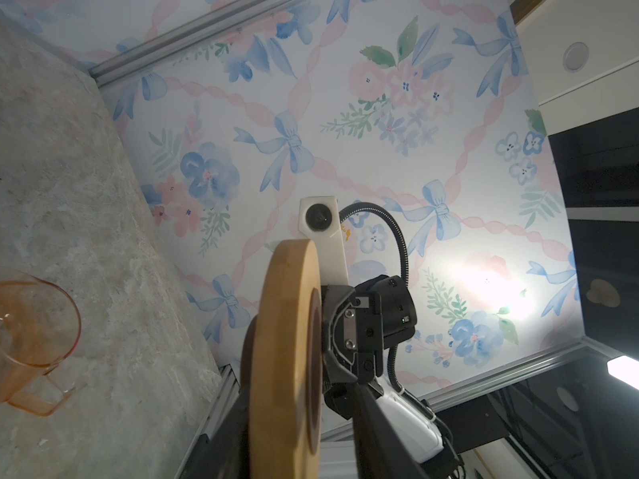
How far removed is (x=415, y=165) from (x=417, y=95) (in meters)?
0.154

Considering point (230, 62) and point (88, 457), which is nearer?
point (88, 457)

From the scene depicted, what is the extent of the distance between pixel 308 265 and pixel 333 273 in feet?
0.444

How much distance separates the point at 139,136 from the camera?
2.118 ft

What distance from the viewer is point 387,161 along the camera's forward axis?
2.246ft

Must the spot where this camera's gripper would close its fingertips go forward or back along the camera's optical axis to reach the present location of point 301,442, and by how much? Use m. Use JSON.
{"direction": "back", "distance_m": 0.021}

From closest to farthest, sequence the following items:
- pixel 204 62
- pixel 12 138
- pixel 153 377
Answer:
pixel 12 138 < pixel 153 377 < pixel 204 62

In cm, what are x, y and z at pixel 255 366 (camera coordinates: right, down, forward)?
(-1.8, 3.2, 7.2)

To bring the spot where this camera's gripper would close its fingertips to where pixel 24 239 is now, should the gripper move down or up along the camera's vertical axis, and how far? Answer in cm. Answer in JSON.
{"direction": "up", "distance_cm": 5.3}

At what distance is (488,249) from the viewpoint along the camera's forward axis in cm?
72.3

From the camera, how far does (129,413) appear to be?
14.70 inches

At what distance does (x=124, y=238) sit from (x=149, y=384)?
0.820 ft

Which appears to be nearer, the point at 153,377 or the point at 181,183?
the point at 153,377

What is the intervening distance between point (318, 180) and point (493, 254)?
1.618 ft

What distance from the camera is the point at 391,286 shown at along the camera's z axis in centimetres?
29.5

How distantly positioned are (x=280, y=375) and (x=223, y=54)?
75.9cm

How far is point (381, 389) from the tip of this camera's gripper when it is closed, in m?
0.292

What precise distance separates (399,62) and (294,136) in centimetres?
30.1

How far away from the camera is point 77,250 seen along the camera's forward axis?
0.384 metres

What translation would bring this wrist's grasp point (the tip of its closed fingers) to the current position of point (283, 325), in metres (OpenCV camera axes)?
(-0.006, -0.029, -0.016)

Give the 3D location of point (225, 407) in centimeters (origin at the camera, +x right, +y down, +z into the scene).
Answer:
(-22.3, 37.5, 62.1)

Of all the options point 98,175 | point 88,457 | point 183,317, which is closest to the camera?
point 88,457

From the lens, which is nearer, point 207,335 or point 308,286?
point 308,286

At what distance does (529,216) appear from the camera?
2.371ft

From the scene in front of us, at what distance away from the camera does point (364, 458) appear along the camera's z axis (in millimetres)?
76

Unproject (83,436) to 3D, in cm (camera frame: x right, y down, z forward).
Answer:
(-28.3, 22.0, 30.4)

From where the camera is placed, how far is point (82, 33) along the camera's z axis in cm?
51.3
